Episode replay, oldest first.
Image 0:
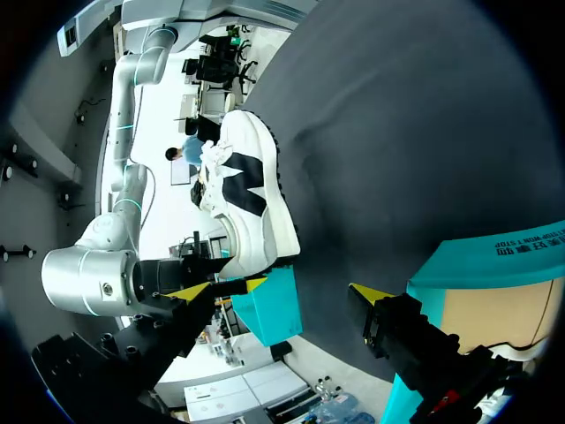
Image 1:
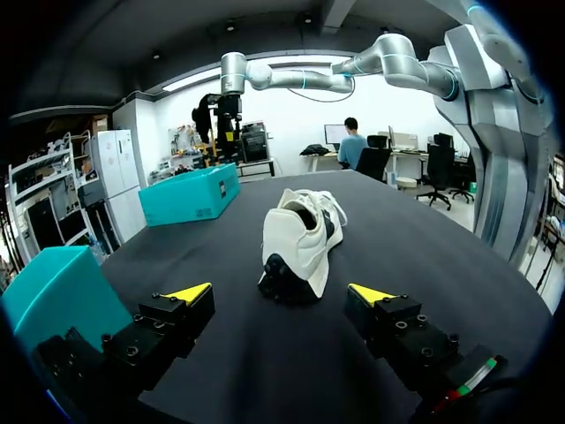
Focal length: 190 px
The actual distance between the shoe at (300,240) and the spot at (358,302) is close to 11.5 cm.
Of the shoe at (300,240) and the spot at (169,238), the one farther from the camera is the spot at (169,238).
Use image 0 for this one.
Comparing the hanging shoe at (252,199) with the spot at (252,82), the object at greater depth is the spot at (252,82).
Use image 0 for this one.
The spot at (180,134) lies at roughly 292.1 cm from the camera.
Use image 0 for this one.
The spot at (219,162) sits 26.6 cm from the camera.
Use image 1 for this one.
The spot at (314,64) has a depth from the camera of 249.0 cm.
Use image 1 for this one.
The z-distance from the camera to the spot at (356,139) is 209.1 cm.
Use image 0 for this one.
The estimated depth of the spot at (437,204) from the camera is 18.8 cm.
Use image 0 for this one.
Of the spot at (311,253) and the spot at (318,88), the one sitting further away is the spot at (311,253).
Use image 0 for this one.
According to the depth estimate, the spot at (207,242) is 266.6 cm from the camera.
